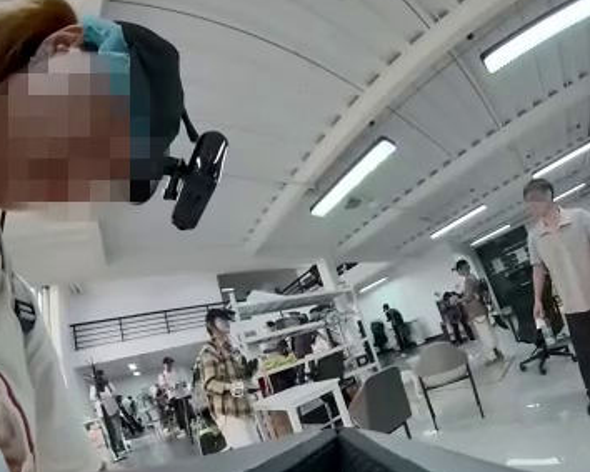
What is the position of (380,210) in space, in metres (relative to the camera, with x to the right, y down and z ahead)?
(1.455, -0.470, 4.247)

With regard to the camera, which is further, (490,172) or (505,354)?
(490,172)

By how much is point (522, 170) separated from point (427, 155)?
2.653m

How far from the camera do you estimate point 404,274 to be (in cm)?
455.6

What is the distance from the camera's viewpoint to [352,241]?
4714 millimetres

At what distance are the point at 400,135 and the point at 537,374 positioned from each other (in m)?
3.076

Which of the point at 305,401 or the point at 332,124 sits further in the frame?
the point at 332,124

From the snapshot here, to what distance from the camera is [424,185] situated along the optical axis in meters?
3.699

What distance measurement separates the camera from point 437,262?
4305 mm

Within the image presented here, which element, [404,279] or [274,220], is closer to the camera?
[274,220]

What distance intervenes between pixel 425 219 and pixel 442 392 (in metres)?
3.418

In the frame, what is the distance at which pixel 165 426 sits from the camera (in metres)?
3.647

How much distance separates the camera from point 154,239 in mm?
3164

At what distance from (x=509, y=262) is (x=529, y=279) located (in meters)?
3.154

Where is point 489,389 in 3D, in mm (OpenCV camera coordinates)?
(2102, 1575, 1864)

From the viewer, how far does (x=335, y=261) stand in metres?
4.782

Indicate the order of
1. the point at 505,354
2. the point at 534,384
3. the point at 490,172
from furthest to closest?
the point at 490,172, the point at 505,354, the point at 534,384

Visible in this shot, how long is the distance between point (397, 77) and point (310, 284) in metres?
4.077

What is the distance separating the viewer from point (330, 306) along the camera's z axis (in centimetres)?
380.2

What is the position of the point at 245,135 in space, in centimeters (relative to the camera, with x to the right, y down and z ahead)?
(-44.8, -90.2, 232.3)

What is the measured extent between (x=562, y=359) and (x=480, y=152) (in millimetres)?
2873

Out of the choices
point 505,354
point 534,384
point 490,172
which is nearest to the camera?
point 534,384

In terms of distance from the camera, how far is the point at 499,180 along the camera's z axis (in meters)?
4.049
